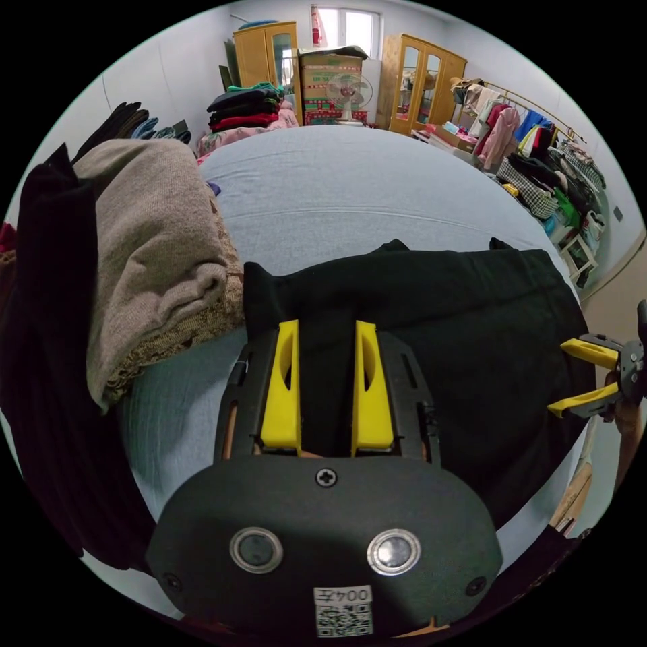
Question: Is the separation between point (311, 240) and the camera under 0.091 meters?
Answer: no

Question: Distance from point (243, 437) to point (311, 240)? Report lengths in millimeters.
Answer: 223 millimeters

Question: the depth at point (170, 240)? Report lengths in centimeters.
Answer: 9.8 centimeters

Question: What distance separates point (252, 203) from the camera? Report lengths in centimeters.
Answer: 25.5 centimeters

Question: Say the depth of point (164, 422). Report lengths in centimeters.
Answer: 14.8 centimeters

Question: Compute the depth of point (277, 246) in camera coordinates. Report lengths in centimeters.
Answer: 22.1 centimeters

